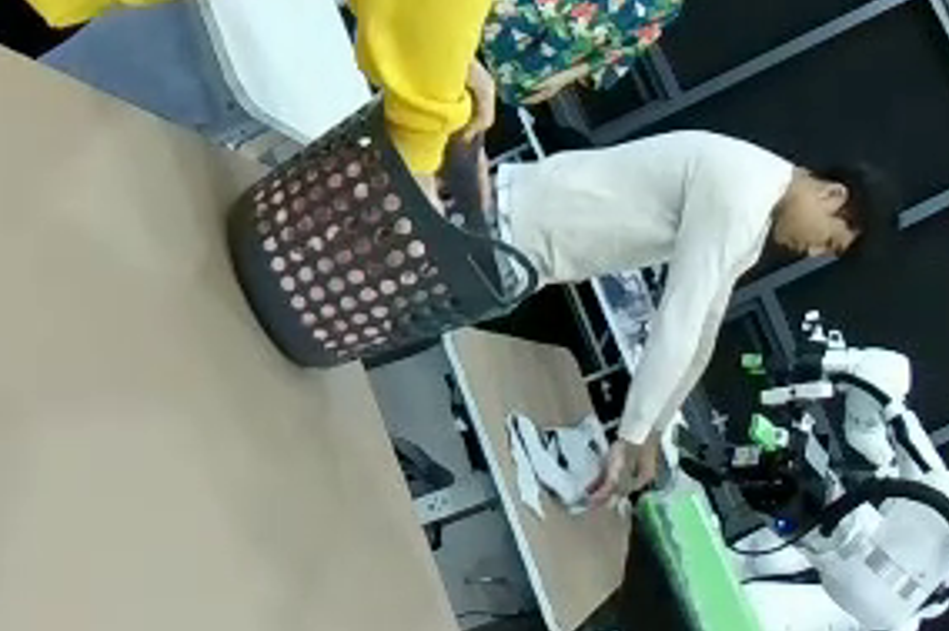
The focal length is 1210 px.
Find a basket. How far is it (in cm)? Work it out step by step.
Location: (355, 252)
Endpoints: (324, 139), (420, 348)
Apparent span = √((420 - 324)² + (348 - 139)²) = 230 px
Real span ≈ 21.7 cm
Depth = focal length × real span / apparent span = 1210 × 21.7 / 230 = 114.2 cm
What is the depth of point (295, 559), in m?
0.962
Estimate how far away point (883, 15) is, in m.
4.623
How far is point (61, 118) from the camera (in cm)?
93.7
